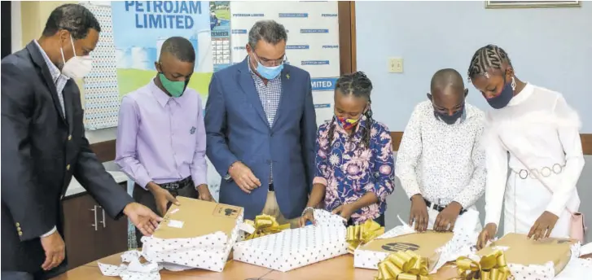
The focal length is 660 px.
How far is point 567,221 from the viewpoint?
8.25ft

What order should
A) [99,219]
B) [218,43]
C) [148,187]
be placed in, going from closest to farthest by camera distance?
[148,187]
[99,219]
[218,43]

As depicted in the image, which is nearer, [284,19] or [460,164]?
[460,164]

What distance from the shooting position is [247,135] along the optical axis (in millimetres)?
2920

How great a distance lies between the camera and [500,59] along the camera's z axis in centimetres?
243

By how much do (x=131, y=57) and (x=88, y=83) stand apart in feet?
1.24

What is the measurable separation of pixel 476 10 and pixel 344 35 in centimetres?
94

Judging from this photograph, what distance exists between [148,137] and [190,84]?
59.7 inches

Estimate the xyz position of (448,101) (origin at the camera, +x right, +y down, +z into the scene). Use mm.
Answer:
(581, -148, 2525)

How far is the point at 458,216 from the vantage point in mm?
2551

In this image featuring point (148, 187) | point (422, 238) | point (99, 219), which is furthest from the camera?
point (99, 219)

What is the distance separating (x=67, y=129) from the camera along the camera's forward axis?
7.34ft

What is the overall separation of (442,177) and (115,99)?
2.19 m

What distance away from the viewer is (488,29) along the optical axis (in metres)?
4.61

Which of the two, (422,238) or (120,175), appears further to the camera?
(120,175)

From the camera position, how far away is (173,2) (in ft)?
14.1

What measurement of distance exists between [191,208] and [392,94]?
2670 millimetres

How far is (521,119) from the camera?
2506mm

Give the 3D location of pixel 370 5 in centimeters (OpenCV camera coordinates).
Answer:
(53, -97, 477)

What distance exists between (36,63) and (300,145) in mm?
1289

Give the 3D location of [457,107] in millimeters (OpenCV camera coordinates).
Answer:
(625, -128, 2566)

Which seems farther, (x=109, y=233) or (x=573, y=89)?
(x=573, y=89)

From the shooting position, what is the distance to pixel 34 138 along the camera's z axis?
6.98 ft
